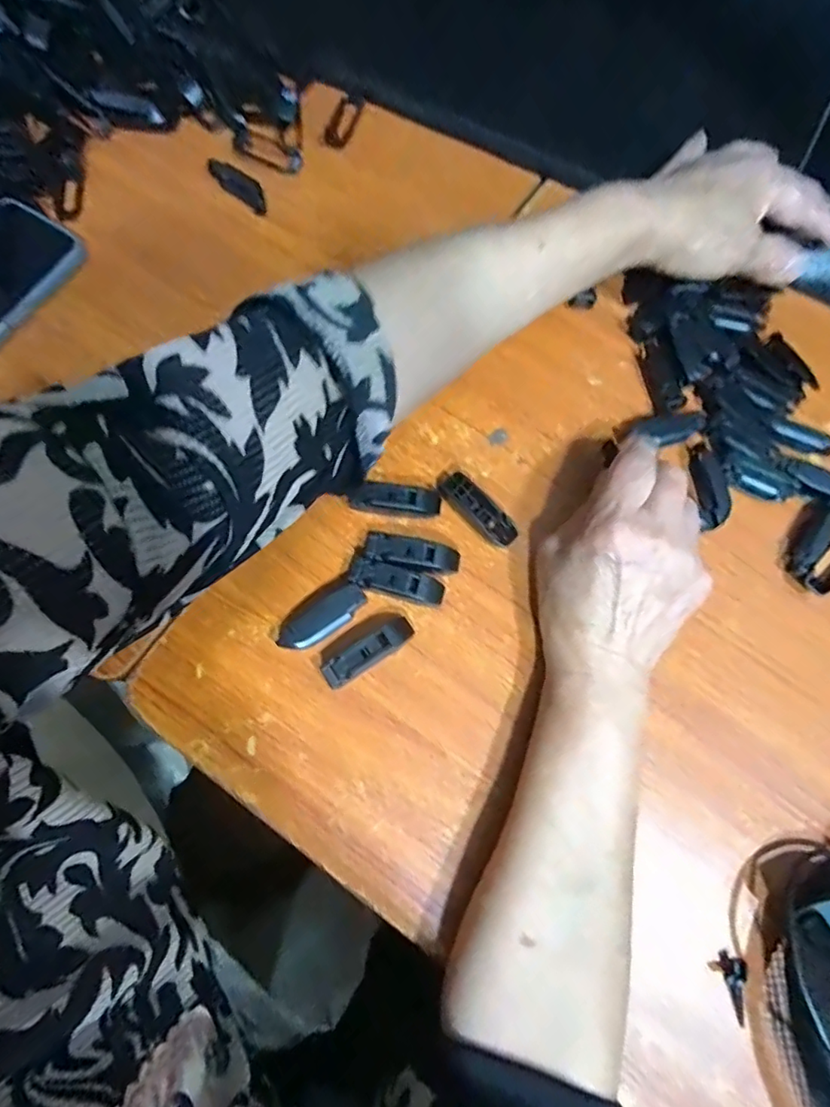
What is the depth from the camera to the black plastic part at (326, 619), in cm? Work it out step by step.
Edges: (279, 646), (360, 587)
Physical span parallel to the image plane ~ 5.8 cm
Span in pixels = sqrt((360 - 279)**2 + (646 - 587)**2) = 100 px
Focal length ~ 560 px
Depth = focal length * physical span / span in pixels = 560 * 5.8 / 100 = 32.5 cm
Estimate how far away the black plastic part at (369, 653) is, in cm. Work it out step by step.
Edges: (322, 676), (406, 619)
Physical span parallel to the image plane ~ 5.8 cm
Span in pixels = sqrt((406 - 322)**2 + (676 - 619)**2) = 102 px
Depth = focal length * physical span / span in pixels = 560 * 5.8 / 102 = 31.8 cm
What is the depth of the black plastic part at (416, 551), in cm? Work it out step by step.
Edges: (363, 541), (459, 565)
Physical span parallel to the image plane ~ 5.9 cm
Span in pixels = sqrt((459 - 363)**2 + (565 - 541)**2) = 99 px
Depth = focal length * physical span / span in pixels = 560 * 5.9 / 99 = 33.4 cm
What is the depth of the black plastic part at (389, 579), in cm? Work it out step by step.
Edges: (347, 569), (443, 595)
Physical span parallel to the image plane ~ 5.8 cm
Span in pixels = sqrt((443 - 347)**2 + (595 - 569)**2) = 99 px
Depth = focal length * physical span / span in pixels = 560 * 5.8 / 99 = 32.8 cm
